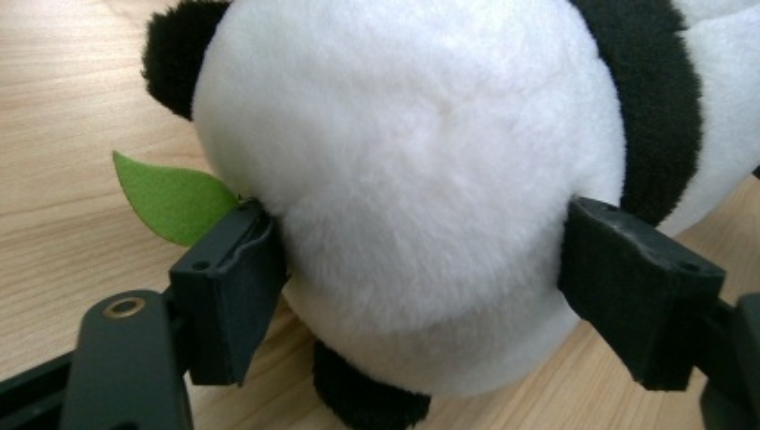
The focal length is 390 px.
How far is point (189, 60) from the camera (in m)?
0.105
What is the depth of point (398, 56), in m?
0.075
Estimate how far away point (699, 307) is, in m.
0.060
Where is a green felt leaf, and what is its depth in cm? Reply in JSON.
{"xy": [174, 197], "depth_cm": 10.6}
